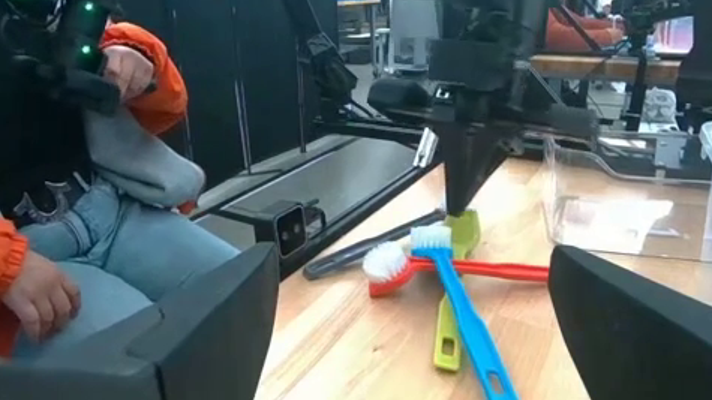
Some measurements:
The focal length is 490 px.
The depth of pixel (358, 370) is 35 cm.
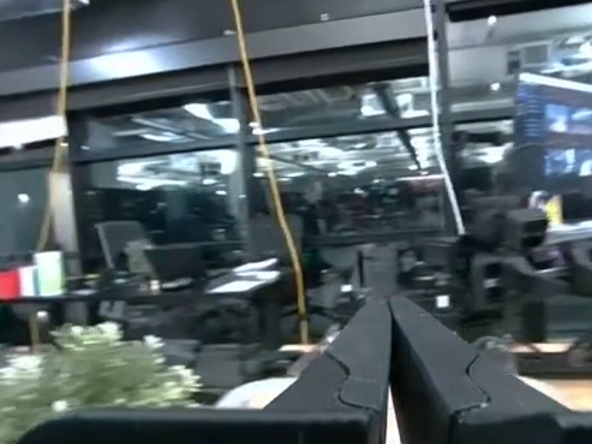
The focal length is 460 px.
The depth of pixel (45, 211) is 389 cm.
